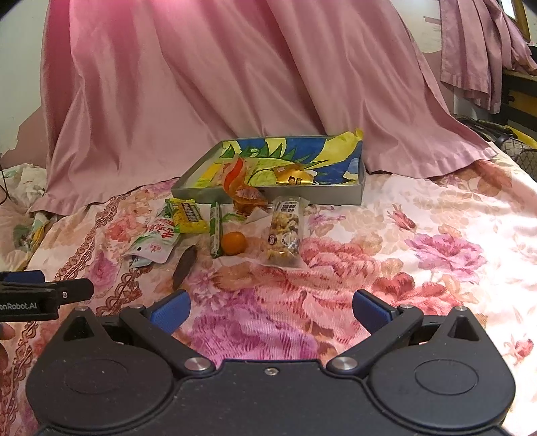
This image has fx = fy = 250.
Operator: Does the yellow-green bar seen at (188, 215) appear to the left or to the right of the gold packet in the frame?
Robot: left
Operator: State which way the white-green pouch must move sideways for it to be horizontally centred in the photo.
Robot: right
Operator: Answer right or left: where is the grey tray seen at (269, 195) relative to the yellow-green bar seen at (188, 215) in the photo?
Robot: right
